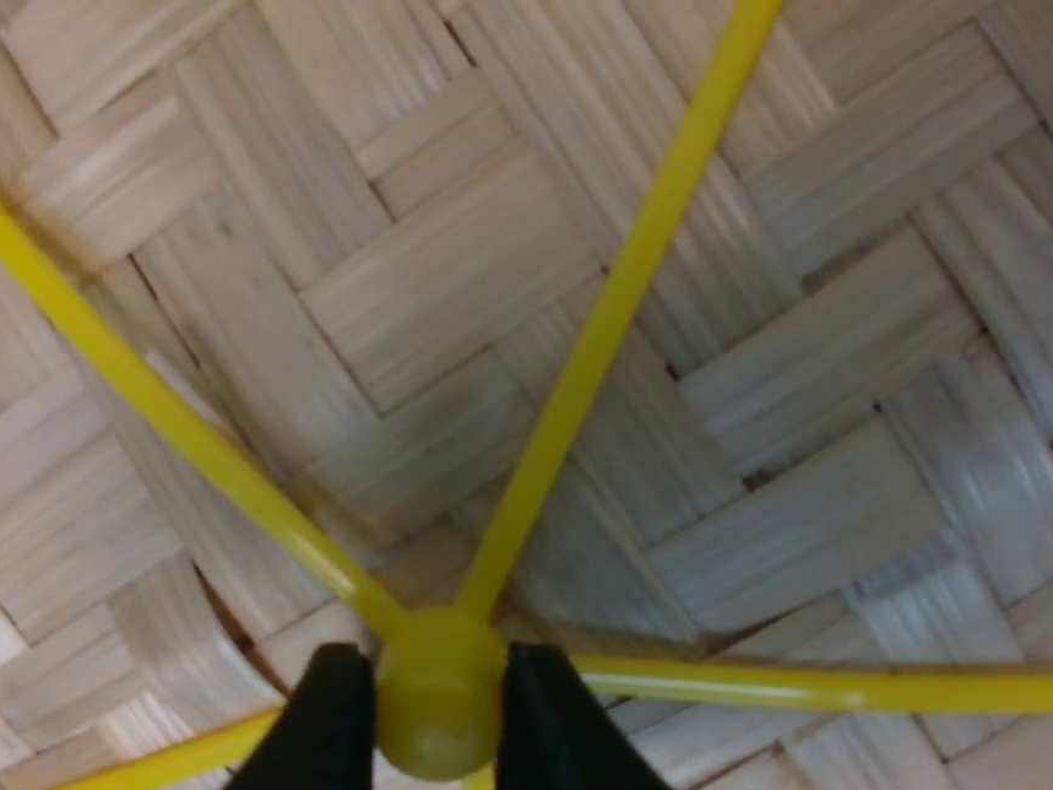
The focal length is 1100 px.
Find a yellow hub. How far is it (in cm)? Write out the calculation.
Location: (444, 654)
Opposite edges: (432, 779), (446, 609)
Size in the image = sqrt((446 - 432)**2 + (779 - 609)**2) = 171 px
Real size ~ 1.7 cm
Depth = focal length * real size / size in the image = 1100 * 1.7 / 171 = 10.9 cm
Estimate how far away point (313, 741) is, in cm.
9.3
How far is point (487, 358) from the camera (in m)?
0.125
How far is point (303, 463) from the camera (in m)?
0.131
